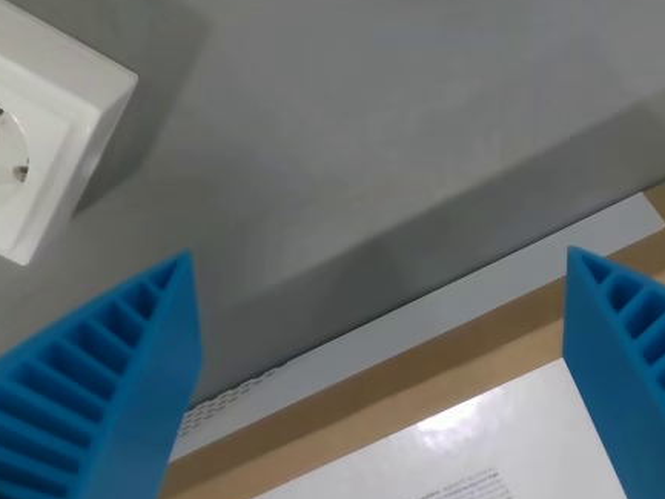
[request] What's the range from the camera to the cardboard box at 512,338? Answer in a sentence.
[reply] From where the picture was taken, the cardboard box at 512,338 is about 30 cm away.
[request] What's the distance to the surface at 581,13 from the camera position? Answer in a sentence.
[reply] The distance from the camera to the surface at 581,13 is 31 cm.
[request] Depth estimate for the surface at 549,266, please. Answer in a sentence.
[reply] Measured from the camera, the surface at 549,266 is 32 cm away.
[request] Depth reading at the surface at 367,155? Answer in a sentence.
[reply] From where the picture was taken, the surface at 367,155 is about 34 cm away.
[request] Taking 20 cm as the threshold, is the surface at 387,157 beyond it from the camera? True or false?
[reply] True.
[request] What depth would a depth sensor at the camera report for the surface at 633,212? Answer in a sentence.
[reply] Measured from the camera, the surface at 633,212 is 33 cm away.
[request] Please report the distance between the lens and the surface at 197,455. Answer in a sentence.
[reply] In this image, the depth of the surface at 197,455 is roughly 34 cm.
